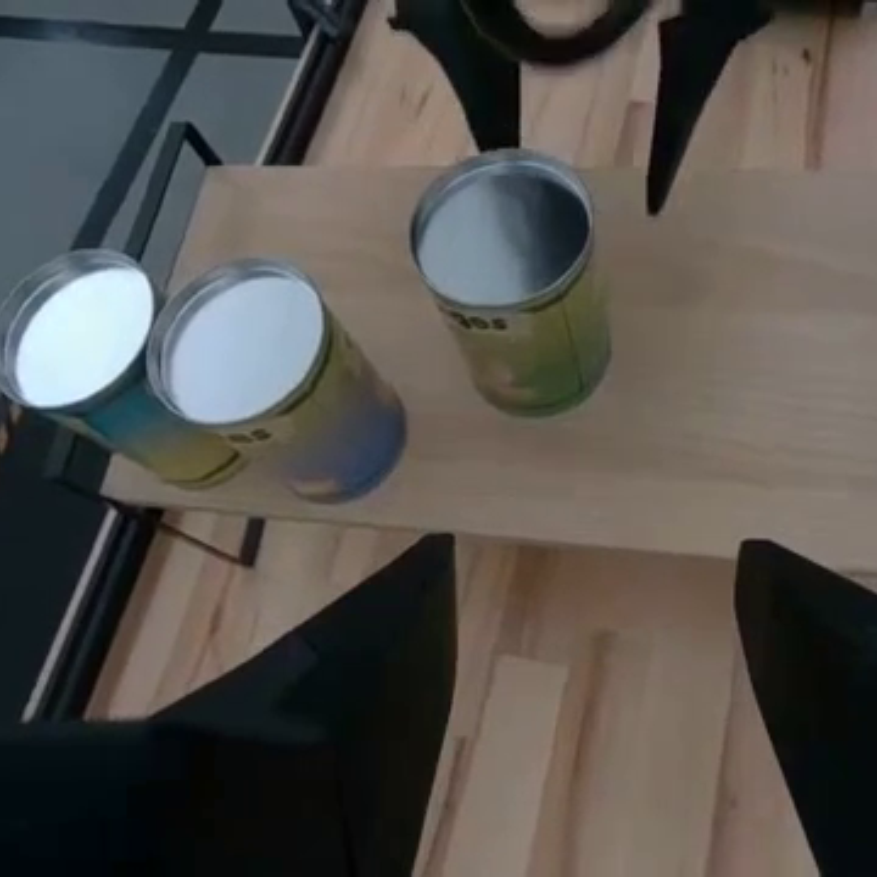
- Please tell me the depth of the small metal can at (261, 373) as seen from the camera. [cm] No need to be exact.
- 28 cm
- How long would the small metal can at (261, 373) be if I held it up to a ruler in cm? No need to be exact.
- 11 cm
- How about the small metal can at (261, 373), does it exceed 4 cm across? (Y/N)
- Y
